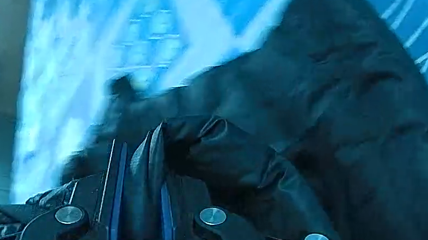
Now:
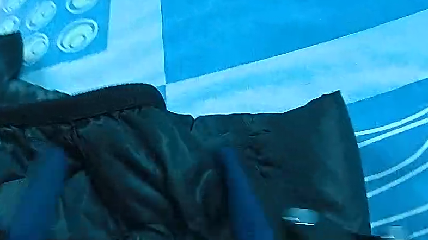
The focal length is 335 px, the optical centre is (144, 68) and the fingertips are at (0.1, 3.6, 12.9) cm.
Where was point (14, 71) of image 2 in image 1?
[136, 100]
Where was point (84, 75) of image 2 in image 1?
[185, 68]
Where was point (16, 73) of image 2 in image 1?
[138, 101]
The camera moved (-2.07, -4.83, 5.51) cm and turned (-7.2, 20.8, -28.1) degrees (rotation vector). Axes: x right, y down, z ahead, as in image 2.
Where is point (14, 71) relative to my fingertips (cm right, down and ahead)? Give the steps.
Match in image 1: (136, 100)
Lens distortion: small
Without the rotation = (136, 100) rotated by (7.2, -20.8, 28.1) degrees = (8, 21)
Parallax in y = 21 - 71 = -50 px
Pixels from centre = 21 - 68 = -47 px
Depth = (focal length * move down - pixels from centre * move ahead) / parallax = (335 * (-4.83) - (-47) * 5.51) / (-50) = (-1618.05 - (-258.97)) / (-50) = -1359.08 / (-50) = 27.2 cm
Right of the camera ~ -11.1 cm
Down from the camera ~ 0.2 cm
From the fingertips = (right, down, depth) - fingertips = (-11.1, 0.2, 27.2) - (0.1, 3.6, 12.9) = (-11.2, -3.4, 14.3) cm
Would closing now pinch that exact spot? no
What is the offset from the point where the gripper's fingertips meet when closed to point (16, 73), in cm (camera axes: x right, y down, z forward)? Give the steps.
Match in image 1: (138, 101)
Lens distortion: small
Without the rotation = (138, 101) rotated by (7.2, -20.8, 28.1) degrees = (9, 23)
Parallax in y = 23 - 73 = -50 px
Pixels from centre = 23 - 68 = -45 px
Depth = (focal length * move down - pixels from centre * move ahead) / parallax = (335 * (-4.83) - (-45) * 5.51) / (-50) = (-1618.05 - (-247.95)) / (-50) = -1370.1 / (-50) = 27.4 cm
Right of the camera ~ -11.0 cm
Down from the camera ~ 0.4 cm
From the fingertips = (right, down, depth) - fingertips = (-11.0, 0.4, 27.4) - (0.1, 3.6, 12.9) = (-11.1, -3.2, 14.5) cm
Would closing now pinch that exact spot? no
